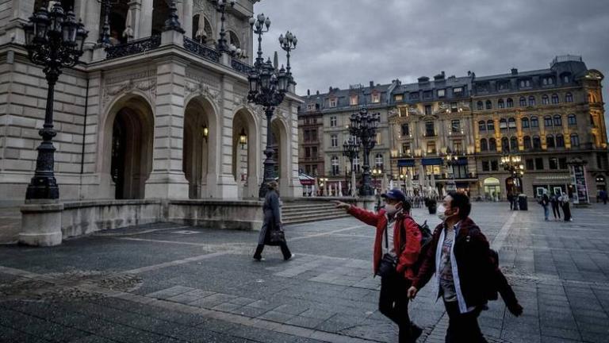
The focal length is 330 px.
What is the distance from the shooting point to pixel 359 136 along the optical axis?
72.6ft

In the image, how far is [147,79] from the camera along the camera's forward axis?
16.7 metres

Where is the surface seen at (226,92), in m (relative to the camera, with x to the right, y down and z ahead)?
(-4.43, -4.47, 18.95)

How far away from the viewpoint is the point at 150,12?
19750 millimetres

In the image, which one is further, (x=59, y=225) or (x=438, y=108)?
(x=438, y=108)

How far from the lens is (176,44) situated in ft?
51.8

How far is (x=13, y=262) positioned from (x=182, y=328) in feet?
19.2

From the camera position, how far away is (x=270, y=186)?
8.12m

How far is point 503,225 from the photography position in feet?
51.4

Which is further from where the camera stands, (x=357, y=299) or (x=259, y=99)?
(x=259, y=99)

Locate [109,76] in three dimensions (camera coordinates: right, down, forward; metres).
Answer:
(-10.42, -5.07, 17.89)

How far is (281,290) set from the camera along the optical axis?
5.31 meters

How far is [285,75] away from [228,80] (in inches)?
257

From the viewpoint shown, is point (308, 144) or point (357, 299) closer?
point (357, 299)

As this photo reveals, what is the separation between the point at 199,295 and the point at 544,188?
60112 mm

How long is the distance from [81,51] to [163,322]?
998 cm

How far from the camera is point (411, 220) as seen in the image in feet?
11.5

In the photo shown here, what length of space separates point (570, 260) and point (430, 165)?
171 ft

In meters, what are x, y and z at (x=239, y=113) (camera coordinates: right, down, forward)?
(-4.37, -3.89, 22.31)

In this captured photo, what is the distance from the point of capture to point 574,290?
214 inches

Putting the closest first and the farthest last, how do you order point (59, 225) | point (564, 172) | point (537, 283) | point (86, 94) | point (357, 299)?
point (357, 299) → point (537, 283) → point (59, 225) → point (86, 94) → point (564, 172)

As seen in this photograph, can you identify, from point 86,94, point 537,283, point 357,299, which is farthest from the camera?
point 86,94

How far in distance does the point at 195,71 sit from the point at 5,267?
12.8 metres
